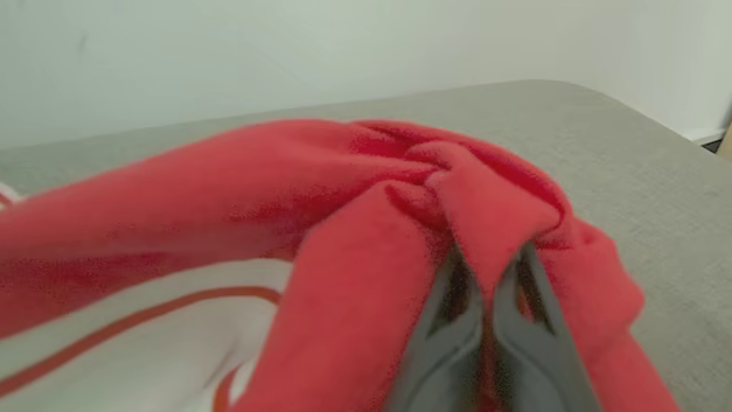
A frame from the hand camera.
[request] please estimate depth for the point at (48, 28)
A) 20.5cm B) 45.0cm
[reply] B)
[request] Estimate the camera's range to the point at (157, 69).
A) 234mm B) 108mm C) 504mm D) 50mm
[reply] C)
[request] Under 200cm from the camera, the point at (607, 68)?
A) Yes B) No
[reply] A)
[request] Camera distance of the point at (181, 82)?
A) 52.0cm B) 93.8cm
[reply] A)
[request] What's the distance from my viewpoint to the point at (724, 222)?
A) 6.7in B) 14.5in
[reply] B)
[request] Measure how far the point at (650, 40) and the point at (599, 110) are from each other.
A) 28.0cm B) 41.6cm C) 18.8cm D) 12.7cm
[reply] B)
